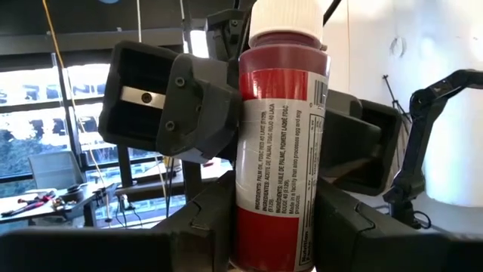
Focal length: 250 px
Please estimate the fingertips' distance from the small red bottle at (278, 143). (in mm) About 37 millimeters.
